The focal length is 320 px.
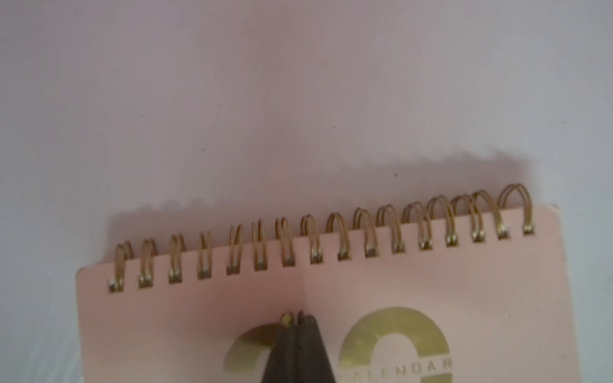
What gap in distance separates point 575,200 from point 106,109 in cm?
16.5

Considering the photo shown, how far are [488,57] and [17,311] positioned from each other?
0.578 feet

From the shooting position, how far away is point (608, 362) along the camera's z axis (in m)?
0.131

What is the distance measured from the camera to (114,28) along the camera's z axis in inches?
3.84

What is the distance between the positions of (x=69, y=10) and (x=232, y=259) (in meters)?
0.091

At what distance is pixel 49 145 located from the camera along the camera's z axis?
0.100 metres

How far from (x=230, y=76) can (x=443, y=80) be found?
0.238ft

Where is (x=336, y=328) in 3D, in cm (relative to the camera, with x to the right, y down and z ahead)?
(0.8, 3.7, 10.0)

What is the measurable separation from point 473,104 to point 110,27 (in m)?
0.124

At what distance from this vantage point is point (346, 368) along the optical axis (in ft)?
0.333

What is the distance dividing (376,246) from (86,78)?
104 millimetres

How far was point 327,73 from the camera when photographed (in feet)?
0.348

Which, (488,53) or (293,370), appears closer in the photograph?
(293,370)

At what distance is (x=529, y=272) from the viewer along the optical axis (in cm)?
10.6

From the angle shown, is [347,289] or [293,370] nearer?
[293,370]

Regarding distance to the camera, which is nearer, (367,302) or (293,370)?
(293,370)

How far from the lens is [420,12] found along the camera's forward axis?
0.353 ft

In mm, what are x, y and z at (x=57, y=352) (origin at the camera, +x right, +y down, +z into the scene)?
(-81, 49, 108)

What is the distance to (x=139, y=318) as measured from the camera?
0.096 m

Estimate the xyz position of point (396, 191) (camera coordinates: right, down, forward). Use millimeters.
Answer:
(30, -1, 114)

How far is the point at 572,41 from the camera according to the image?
0.115 meters
